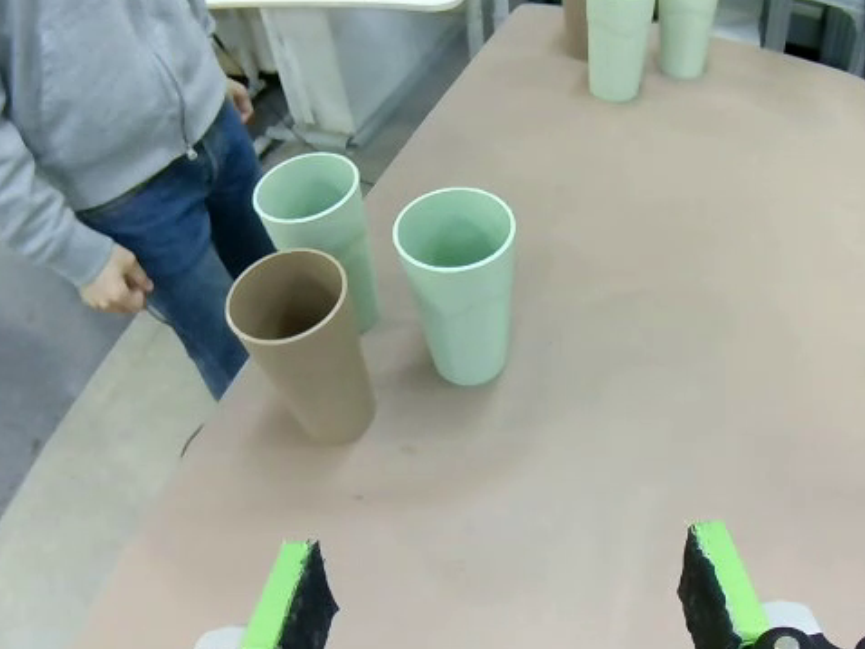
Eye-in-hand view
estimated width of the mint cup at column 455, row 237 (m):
0.07
